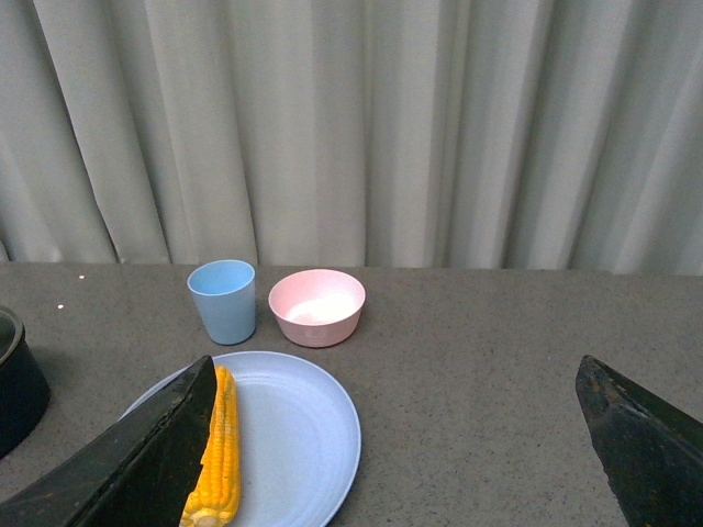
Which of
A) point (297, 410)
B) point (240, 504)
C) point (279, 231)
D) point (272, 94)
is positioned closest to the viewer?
point (240, 504)

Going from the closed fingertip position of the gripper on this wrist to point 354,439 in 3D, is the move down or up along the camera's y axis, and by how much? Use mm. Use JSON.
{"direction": "down", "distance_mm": 129}

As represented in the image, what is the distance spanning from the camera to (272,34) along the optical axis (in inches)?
20.73

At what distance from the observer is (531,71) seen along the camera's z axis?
1.791ft

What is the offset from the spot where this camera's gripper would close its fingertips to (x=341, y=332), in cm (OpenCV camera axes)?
(-2.1, 5.2, 41.8)

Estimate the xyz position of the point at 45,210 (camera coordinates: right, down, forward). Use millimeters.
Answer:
(-462, -88, 653)

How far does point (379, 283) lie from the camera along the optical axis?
0.65 m

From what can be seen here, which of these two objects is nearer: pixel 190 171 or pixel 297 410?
pixel 297 410

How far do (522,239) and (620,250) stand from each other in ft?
0.46

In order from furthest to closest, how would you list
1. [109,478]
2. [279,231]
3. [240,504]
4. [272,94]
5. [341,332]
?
[279,231] → [272,94] → [341,332] → [240,504] → [109,478]

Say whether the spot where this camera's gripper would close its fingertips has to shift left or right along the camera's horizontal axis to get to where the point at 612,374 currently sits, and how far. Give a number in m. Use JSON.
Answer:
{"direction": "right", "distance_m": 0.045}

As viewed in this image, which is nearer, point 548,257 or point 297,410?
point 297,410

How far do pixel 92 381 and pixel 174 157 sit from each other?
31.7cm

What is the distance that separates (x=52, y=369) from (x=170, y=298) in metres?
0.17

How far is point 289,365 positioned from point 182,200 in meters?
0.32

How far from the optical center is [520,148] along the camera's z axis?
60.3 cm

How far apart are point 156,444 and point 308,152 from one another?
1.819 ft

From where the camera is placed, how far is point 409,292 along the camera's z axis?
2.070 ft

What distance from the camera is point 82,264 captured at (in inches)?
27.92

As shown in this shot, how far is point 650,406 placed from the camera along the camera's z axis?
7.8 cm

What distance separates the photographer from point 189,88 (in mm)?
548

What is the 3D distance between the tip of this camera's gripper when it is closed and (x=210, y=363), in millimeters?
40

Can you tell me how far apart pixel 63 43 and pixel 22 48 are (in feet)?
0.22

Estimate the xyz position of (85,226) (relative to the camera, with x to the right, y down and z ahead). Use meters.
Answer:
(-0.413, -0.065, 0.672)

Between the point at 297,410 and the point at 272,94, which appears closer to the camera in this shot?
the point at 297,410

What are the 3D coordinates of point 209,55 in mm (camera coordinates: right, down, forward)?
(-176, -263, 535)

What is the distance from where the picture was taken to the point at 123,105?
57.8 centimetres
